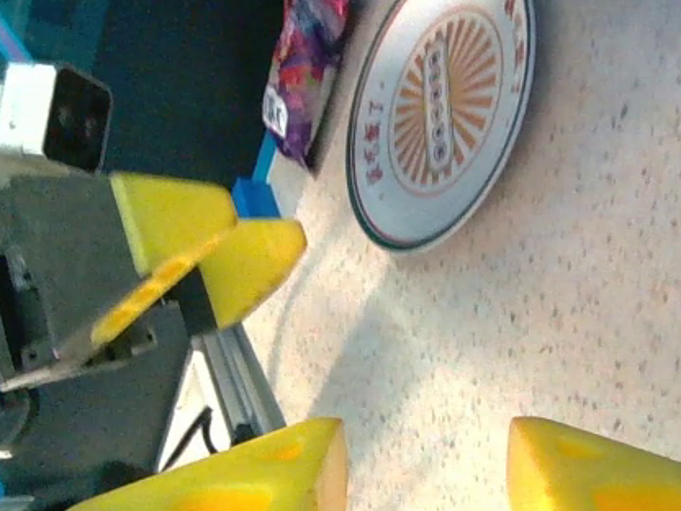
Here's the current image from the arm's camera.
Query: Is the arm lined up on the sunburst-patterned plate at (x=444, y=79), give or take 0.01 meters?
Result: no
Query: how far is the sunburst-patterned plate in front of gripper along the direction its pointing
Result: 0.304 meters
